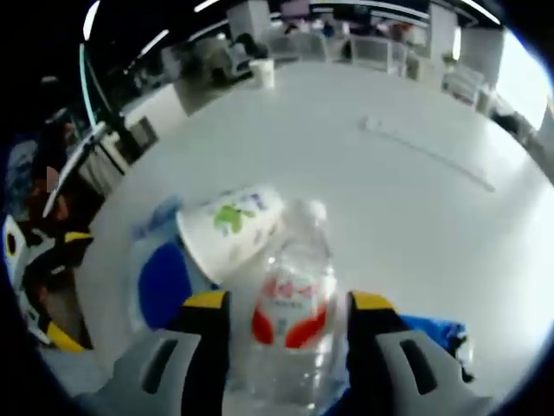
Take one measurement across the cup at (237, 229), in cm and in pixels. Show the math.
True span: about 5.4 cm
Edge pixels: (213, 200), (256, 252)
Span in the image = sqrt((256 - 213)^2 + (252 - 200)^2) = 67 px
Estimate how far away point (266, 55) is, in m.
1.914
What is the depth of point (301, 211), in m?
0.149
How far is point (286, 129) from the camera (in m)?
0.288
